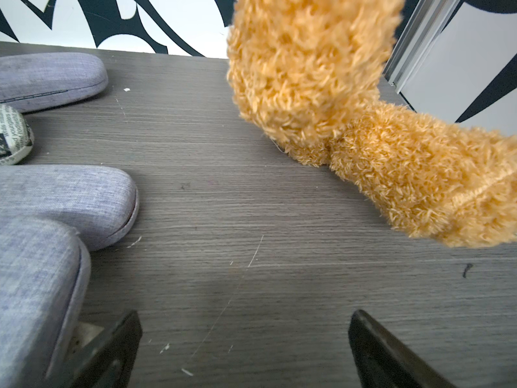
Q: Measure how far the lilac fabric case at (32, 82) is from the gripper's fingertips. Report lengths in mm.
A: 295 mm
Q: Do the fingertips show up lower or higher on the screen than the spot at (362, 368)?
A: Higher
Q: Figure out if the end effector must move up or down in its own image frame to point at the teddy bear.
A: Up
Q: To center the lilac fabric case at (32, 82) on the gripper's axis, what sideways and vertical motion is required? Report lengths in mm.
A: Left by 219 mm and up by 85 mm
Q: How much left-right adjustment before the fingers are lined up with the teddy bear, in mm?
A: Right by 113 mm
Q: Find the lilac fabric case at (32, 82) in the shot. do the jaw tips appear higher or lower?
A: Lower
